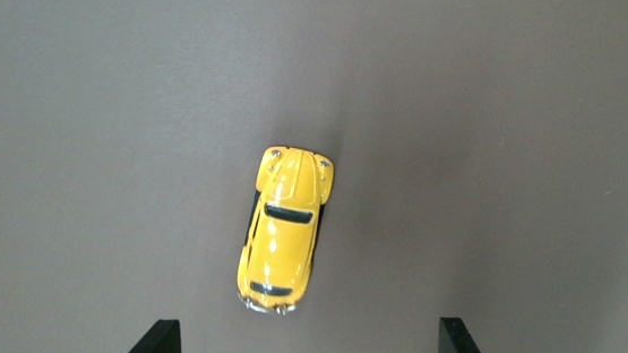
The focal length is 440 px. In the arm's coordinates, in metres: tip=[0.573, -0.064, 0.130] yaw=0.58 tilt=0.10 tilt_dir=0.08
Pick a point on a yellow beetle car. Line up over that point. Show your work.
Yellow beetle car: pixel (268, 258)
Spot straight below the gripper: (306, 247)
Offset right in the image: about -0.022 m
Offset up in the image: about -0.004 m
Image right, in the arm's axes = (cos(yaw), sin(yaw)) = (cos(0.58), sin(0.58)) = (0.836, 0.548)
Image up, in the arm's axes = (-sin(yaw), cos(yaw)) = (-0.548, 0.836)
Move = offset right * image right + offset up * image up = -0.022 * (0.836, 0.548) + (-0.004) * (-0.548, 0.836) = (-0.016, -0.015) m
Goal = tip + move = (0.573, -0.064) + (-0.016, -0.015) = (0.557, -0.079) m
Distance to move = sqrt((-0.016)^2 + (-0.015)^2) = 0.022 m
Lined up to begin with (within 0.02 m)? 0.022 >= 0.02, so no
